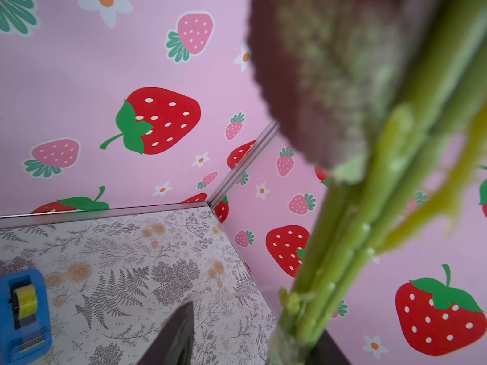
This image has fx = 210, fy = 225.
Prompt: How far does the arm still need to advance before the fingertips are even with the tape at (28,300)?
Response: 137 mm.

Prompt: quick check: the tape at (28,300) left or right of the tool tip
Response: Left.

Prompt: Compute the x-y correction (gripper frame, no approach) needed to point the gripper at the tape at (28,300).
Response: 319 mm left; 186 mm down.

